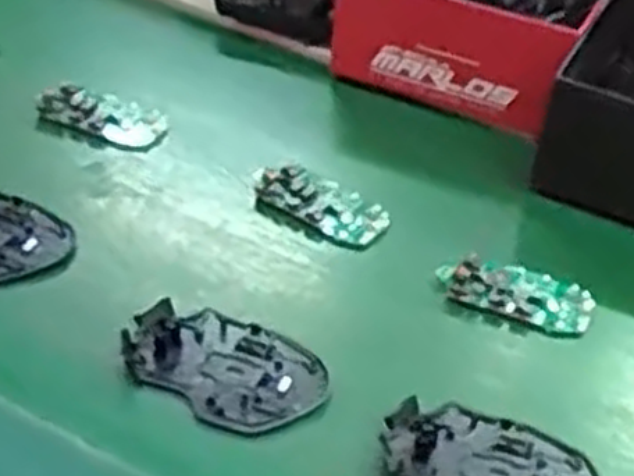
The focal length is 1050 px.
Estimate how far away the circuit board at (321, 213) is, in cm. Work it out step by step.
Edges: (256, 176), (381, 237)
Real size ≈ 9.5 cm
Size in the image = √((381 - 256)² + (237 - 176)²) = 139 px
Depth = focal length × real size / size in the image = 1050 × 9.5 / 139 = 71.8 cm
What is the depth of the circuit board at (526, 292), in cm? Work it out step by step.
Edges: (439, 270), (592, 319)
Real size ≈ 10.2 cm
Size in the image = √((592 - 439)² + (319 - 270)²) = 161 px
Depth = focal length × real size / size in the image = 1050 × 10.2 / 161 = 66.5 cm
